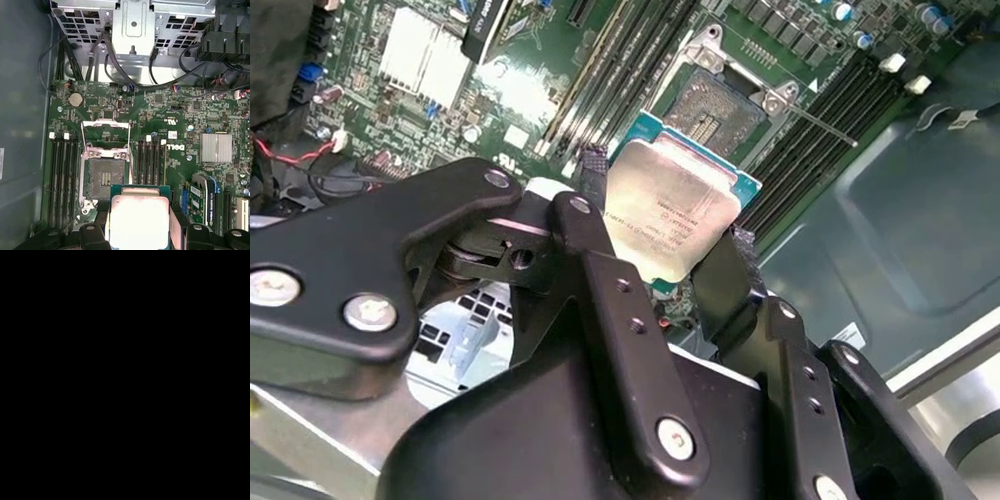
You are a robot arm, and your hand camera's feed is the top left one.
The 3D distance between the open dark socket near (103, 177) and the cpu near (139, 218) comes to 16 cm.
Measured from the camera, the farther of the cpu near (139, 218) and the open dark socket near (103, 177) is the open dark socket.
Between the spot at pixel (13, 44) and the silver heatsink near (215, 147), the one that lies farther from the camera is the silver heatsink near (215, 147).
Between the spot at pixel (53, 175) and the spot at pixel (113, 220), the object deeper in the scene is the spot at pixel (53, 175).
